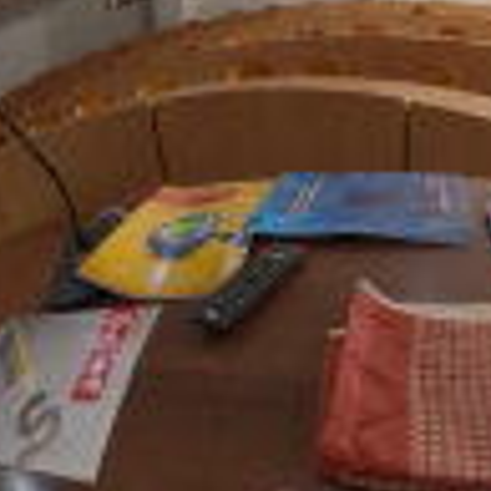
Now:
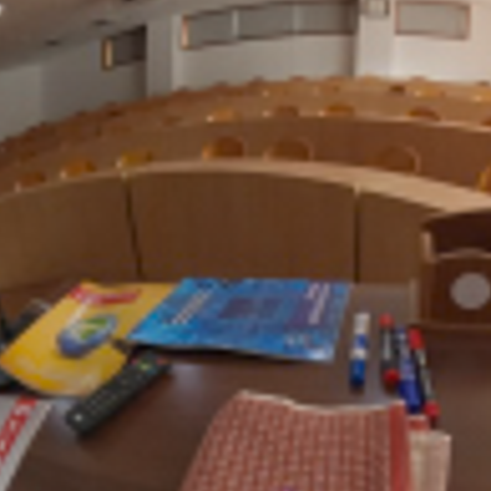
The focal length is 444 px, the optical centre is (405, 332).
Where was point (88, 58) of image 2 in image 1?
[93, 2]
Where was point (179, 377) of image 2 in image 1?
[317, 265]
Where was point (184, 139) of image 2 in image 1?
[206, 65]
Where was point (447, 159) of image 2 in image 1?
[482, 76]
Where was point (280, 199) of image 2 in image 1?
[322, 114]
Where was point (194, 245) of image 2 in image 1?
[228, 165]
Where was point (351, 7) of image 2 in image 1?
out of view
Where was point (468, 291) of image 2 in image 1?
out of view
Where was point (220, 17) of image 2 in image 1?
out of view
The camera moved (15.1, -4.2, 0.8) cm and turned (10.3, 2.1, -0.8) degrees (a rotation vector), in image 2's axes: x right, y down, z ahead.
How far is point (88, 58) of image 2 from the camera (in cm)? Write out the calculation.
In image 1: (93, 2)
Lens distortion: too large to triangulate
Depth: about 505.3 cm
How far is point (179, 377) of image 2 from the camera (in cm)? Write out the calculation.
In image 1: (317, 265)
Lens distortion: too large to triangulate
Depth: about 46.8 cm
